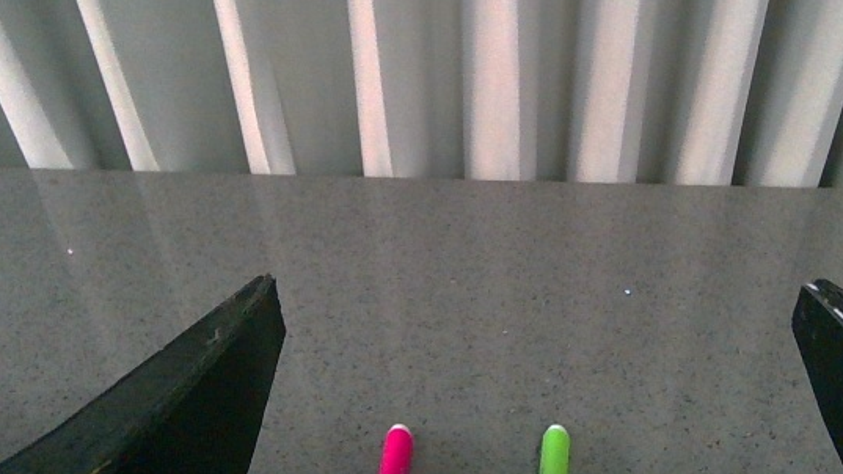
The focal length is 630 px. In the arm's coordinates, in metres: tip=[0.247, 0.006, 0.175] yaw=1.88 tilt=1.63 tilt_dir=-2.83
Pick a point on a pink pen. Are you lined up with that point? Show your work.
Pink pen: pixel (393, 471)
Spot straight below the gripper: below the image
Gap right in the image: about -0.063 m
Gap up in the image: about 0.159 m
Image right, in the arm's axes = (cos(yaw), sin(yaw)) = (cos(1.88), sin(1.88)) = (-0.304, 0.953)
Image up, in the arm's axes = (-sin(yaw), cos(yaw)) = (-0.953, -0.304)
Move = gap right * image right + gap up * image up = -0.063 * (-0.304, 0.953) + 0.159 * (-0.953, -0.304) = (-0.132, -0.108) m
Goal = tip + move = (0.247, 0.006) + (-0.132, -0.108) = (0.115, -0.102) m
Length of the move = sqrt((-0.132)^2 + (-0.108)^2) = 0.171 m
Lined up (within 0.02 m)? 0.171 >= 0.02, so no
